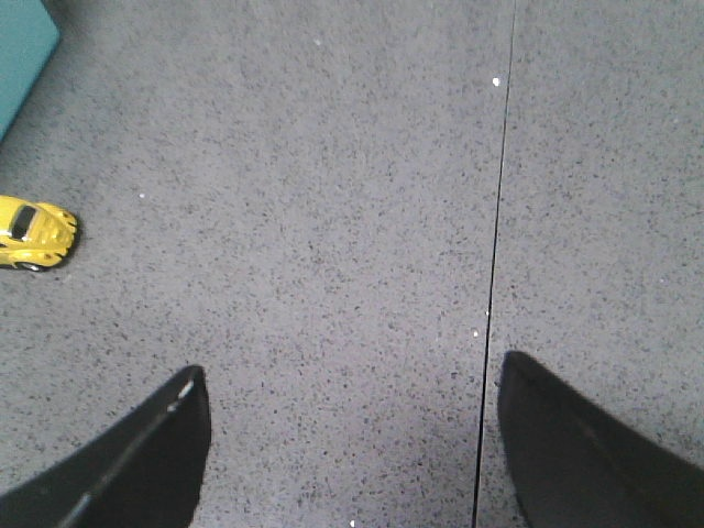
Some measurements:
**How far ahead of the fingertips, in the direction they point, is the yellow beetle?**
Approximately 24.9 centimetres.

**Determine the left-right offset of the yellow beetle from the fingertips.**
From here, 21.4 centimetres left.

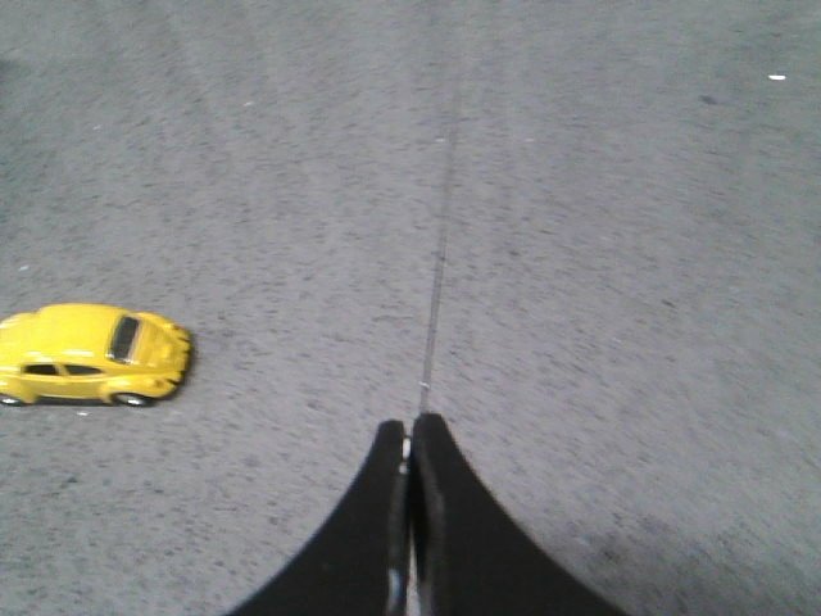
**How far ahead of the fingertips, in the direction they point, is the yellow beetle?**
Approximately 18.0 centimetres.

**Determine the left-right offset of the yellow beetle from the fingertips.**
From here, 16.8 centimetres left.

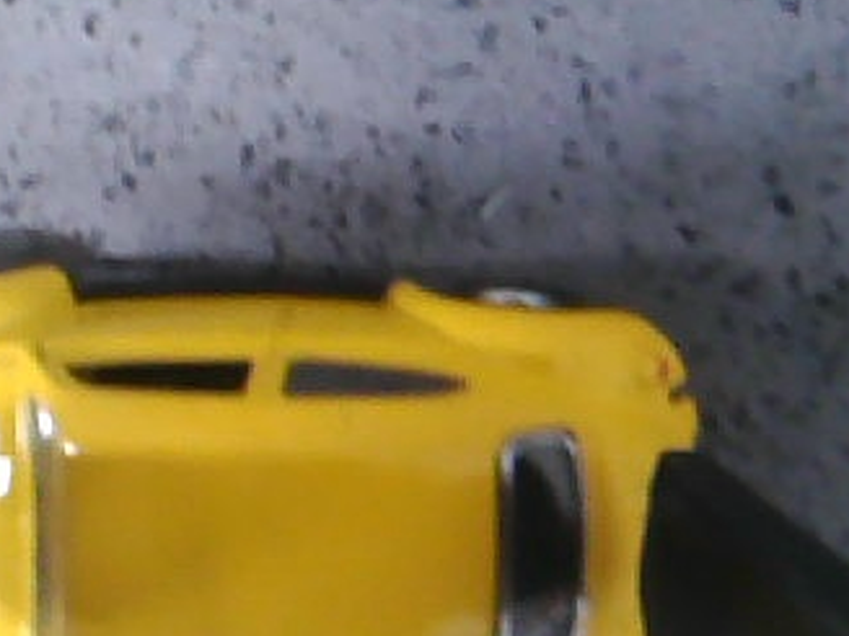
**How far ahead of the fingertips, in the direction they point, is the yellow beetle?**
Approximately 0.7 centimetres.

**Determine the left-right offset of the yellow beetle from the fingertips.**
From here, 0.4 centimetres left.

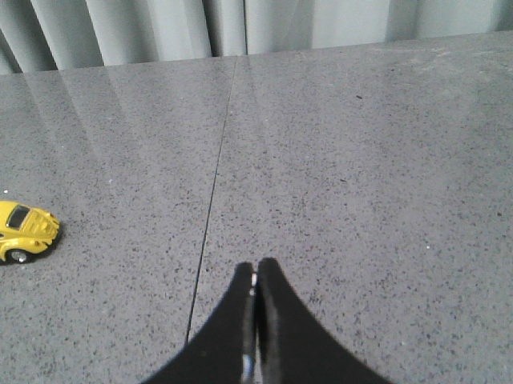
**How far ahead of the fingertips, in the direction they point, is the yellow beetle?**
Approximately 18.7 centimetres.

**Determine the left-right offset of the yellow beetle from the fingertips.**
From here, 18.5 centimetres left.

